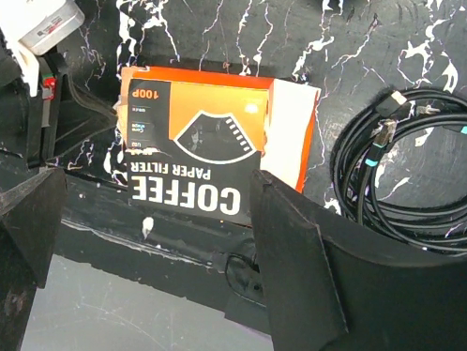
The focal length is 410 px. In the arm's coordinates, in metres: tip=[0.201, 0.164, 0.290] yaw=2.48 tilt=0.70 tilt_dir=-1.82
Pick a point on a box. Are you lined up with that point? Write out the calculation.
Box: pixel (211, 126)
Spot straight below the gripper: (243, 91)
Gap right in the image ≈ -0.028 m
Gap up in the image ≈ -0.034 m
Image right, in the arm's axes = (cos(yaw), sin(yaw)) = (cos(2.48), sin(2.48)) = (-0.789, 0.614)
Image up, in the arm's axes = (-sin(yaw), cos(yaw)) = (-0.614, -0.789)
Move = gap right * image right + gap up * image up = -0.028 * (-0.789, 0.614) + (-0.034) * (-0.614, -0.789) = (0.043, 0.010) m
New position = tip + move = (0.201, 0.164) + (0.043, 0.010) = (0.244, 0.174) m
Distance to move = sqrt(0.043^2 + 0.010^2) = 0.044 m
Lined up (within 0.02 m)? 0.044 >= 0.02, so no
